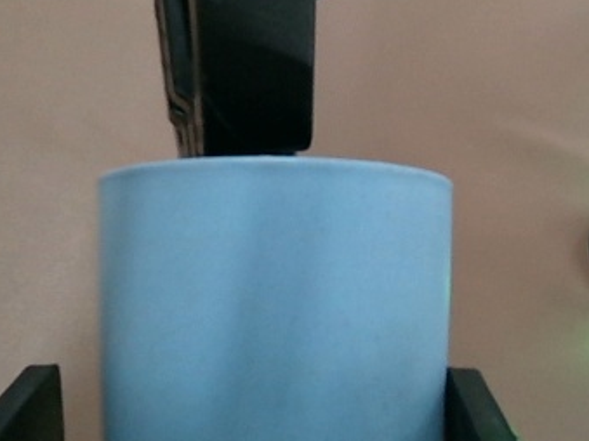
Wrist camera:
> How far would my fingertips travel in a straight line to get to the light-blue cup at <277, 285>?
From the fingertips, the distance to the light-blue cup at <277, 285> comes to 0.057 m.
